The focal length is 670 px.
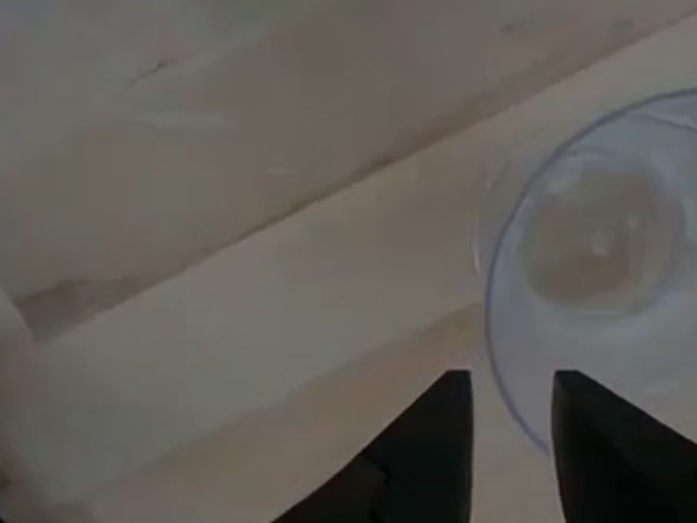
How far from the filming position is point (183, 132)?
7.88 inches

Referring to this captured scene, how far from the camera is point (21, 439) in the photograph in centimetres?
22.8

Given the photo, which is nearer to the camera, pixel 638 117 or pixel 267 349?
pixel 638 117

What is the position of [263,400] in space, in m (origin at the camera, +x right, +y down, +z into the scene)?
(-0.026, 0.044, 0.215)

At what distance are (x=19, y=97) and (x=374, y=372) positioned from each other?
0.418 ft

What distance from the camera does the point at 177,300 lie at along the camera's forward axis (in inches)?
8.33

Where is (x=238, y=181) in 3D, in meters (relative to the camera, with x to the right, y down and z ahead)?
(-0.031, -0.023, 0.201)

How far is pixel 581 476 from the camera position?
0.272 ft

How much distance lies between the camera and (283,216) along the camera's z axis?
0.202 m

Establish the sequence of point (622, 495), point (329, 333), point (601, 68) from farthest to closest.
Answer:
point (329, 333) → point (601, 68) → point (622, 495)

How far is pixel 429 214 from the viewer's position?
0.196 metres

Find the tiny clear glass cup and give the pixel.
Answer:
(695, 263)

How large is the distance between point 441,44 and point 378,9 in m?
0.020

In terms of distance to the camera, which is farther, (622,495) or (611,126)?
(611,126)

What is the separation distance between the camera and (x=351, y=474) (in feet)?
0.227

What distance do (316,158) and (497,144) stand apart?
0.052m

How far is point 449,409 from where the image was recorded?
8.6 cm

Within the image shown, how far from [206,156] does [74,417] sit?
3.73 inches
